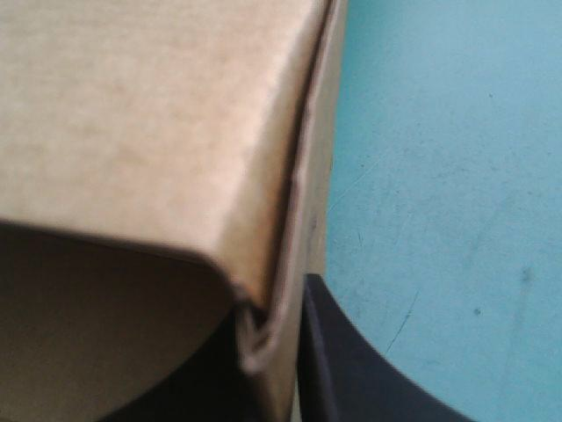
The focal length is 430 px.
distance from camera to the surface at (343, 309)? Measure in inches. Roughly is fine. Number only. 10
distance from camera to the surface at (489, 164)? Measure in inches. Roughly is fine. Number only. 12
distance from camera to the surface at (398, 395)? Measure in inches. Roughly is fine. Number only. 3
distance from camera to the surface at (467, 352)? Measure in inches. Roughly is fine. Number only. 9
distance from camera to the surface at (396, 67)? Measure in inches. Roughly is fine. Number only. 14
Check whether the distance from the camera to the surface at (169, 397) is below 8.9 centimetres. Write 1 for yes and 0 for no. 1
